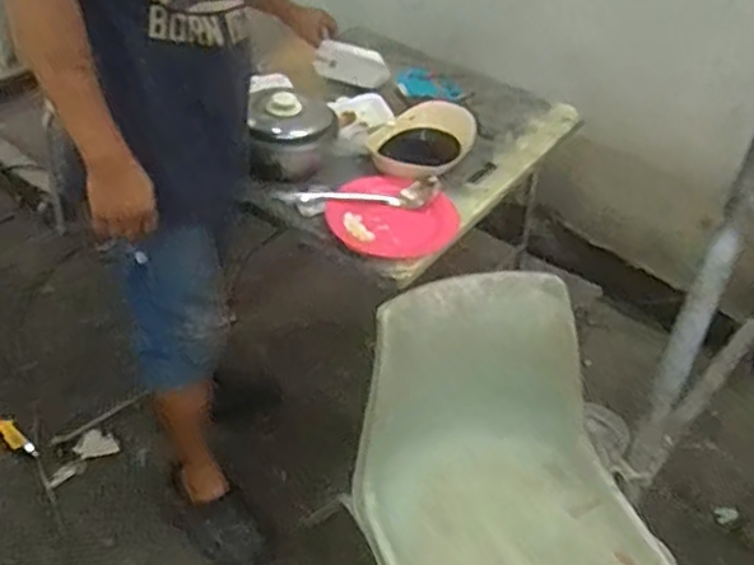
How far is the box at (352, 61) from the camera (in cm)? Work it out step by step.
Edges: (314, 55), (391, 76)
Actual size ~ 18.0 cm
Size in the image = sqrt((391 - 314)**2 + (76 - 55)**2) = 80 px
Focal length ~ 780 px
Distance = focal length * actual size / size in the image = 780 * 18.0 / 80 = 175.5 cm
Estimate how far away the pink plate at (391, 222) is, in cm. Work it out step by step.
Edges: (324, 208), (459, 228)
Actual size ~ 25.7 cm
Size in the image = sqrt((459 - 324)**2 + (228 - 208)**2) = 136 px
Distance = focal length * actual size / size in the image = 780 * 25.7 / 136 = 147.4 cm
